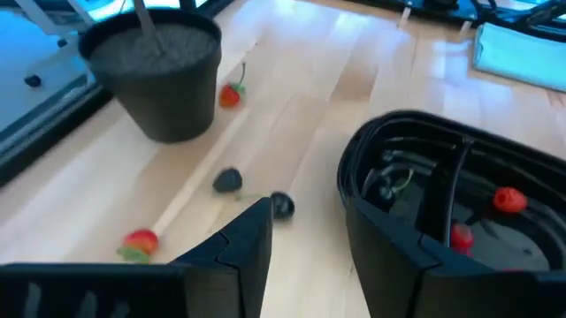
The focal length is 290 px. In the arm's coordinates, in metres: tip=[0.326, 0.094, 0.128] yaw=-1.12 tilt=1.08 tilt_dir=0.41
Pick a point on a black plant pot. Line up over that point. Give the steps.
Black plant pot: at (165, 100)
Going straight down, the gripper lands at: (288, 309)
Offset right in the image ≈ -0.109 m
Offset up in the image ≈ 0.145 m
Image right, in the arm's axes = (cos(yaw), sin(yaw)) = (cos(-1.12), sin(-1.12)) = (0.436, -0.900)
Image up, in the arm's axes = (-sin(yaw), cos(yaw)) = (0.900, 0.436)
Move = offset right × image right + offset up × image up = -0.109 × (0.436, -0.900) + 0.145 × (0.900, 0.436) = (0.083, 0.161) m
New position = tip + move = (0.326, 0.094) + (0.083, 0.161) = (0.409, 0.255) m
Length of the move = √(0.083² + 0.161²) = 0.181 m
Lined up before moving (within 0.02 m)? 0.181 ≥ 0.02, so no
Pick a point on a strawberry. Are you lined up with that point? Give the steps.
Strawberry: at (233, 91)
Going straight down, the gripper lands at: (288, 309)
Offset right in the image ≈ -0.065 m
Offset up in the image ≈ 0.231 m
Image right, in the arm's axes = (cos(yaw), sin(yaw)) = (cos(-1.12), sin(-1.12)) = (0.436, -0.900)
Image up, in the arm's axes = (-sin(yaw), cos(yaw)) = (0.900, 0.436)
Move = offset right × image right + offset up × image up = -0.065 × (0.436, -0.900) + 0.231 × (0.900, 0.436) = (0.180, 0.159) m
New position = tip + move = (0.326, 0.094) + (0.180, 0.159) = (0.506, 0.253) m
Length of the move = √(0.180² + 0.159²) = 0.240 m
Lined up (within 0.02 m)? 0.240 ≥ 0.02, so no
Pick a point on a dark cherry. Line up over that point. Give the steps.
Dark cherry: at (226, 185)
Going straight down, the gripper lands at: (288, 309)
Offset right in the image ≈ -0.056 m
Offset up in the image ≈ 0.100 m
Image right, in the arm's axes = (cos(yaw), sin(yaw)) = (cos(-1.12), sin(-1.12)) = (0.436, -0.900)
Image up, in the arm's axes = (-sin(yaw), cos(yaw)) = (0.900, 0.436)
Move = offset right × image right + offset up × image up = -0.056 × (0.436, -0.900) + 0.100 × (0.900, 0.436) = (0.066, 0.094) m
New position = tip + move = (0.326, 0.094) + (0.066, 0.094) = (0.392, 0.188) m
Length of the move = √(0.066² + 0.094²) = 0.115 m
Lined up before moving (within 0.02 m)? 0.115 ≥ 0.02, so no
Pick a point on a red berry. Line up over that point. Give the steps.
Red berry: at (509, 200)
Going straight down, the gripper lands at: (288, 309)
Offset right in the image ≈ 0.205 m
Offset up in the image ≈ 0.089 m
Image right, in the arm's axes = (cos(yaw), sin(yaw)) = (cos(-1.12), sin(-1.12)) = (0.436, -0.900)
Image up, in the arm's axes = (-sin(yaw), cos(yaw)) = (0.900, 0.436)
Move = offset right × image right + offset up × image up = 0.205 × (0.436, -0.900) + 0.089 × (0.900, 0.436) = (0.169, -0.146) m
New position = tip + move = (0.326, 0.094) + (0.169, -0.146) = (0.495, -0.052) m
Length of the move = √(0.169² + (-0.146)²) = 0.223 m
Lined up before moving (within 0.02 m)? 0.223 ≥ 0.02, so no
